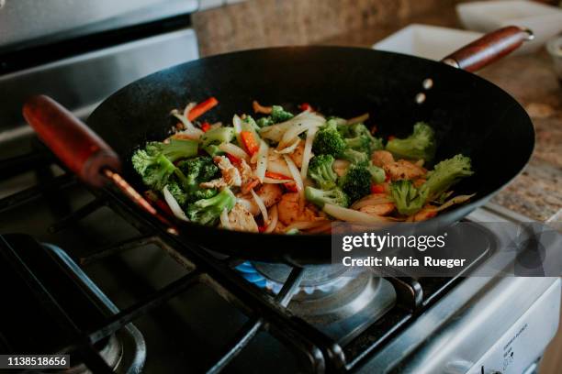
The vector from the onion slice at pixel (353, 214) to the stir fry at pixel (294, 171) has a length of 68 millimetres.
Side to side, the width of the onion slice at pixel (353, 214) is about 8 millimetres.
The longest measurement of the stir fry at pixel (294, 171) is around 261 millimetres.
